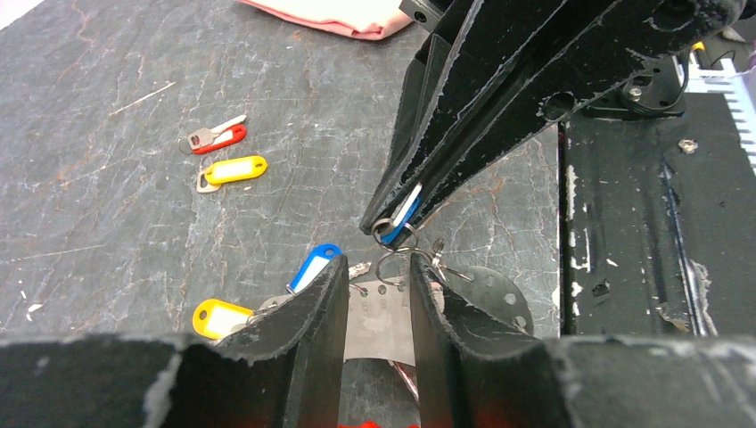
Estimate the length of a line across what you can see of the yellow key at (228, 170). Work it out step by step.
Actual size ≈ 4.8 cm
Opposite edges: (205, 176), (266, 163)
Size in pixels = sqrt((266 - 205)^2 + (176 - 163)^2) = 62 px
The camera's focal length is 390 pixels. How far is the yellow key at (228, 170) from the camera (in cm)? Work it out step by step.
Distance = focal length * actual size / size in pixels = 390 * 4.8 / 62 = 30.2 cm
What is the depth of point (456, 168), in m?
0.128
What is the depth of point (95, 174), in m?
0.326
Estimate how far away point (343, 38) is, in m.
0.400
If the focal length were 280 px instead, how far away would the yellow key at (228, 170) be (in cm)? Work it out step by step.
Distance = focal length * actual size / size in pixels = 280 * 4.8 / 62 = 21.7 cm
